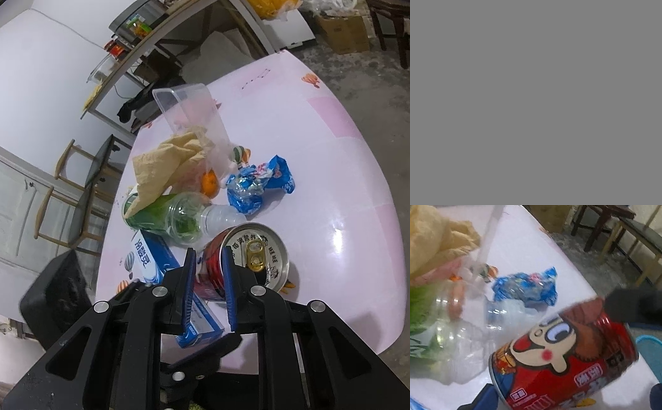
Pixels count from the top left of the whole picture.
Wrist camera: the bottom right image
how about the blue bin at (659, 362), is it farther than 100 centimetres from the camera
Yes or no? No
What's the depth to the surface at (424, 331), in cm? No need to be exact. 12 centimetres
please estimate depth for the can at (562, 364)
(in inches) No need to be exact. 4 inches
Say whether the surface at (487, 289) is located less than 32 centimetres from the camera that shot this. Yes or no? Yes
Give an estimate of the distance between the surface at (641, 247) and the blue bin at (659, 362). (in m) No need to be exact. 1.14 metres
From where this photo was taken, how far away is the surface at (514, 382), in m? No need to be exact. 0.10 metres
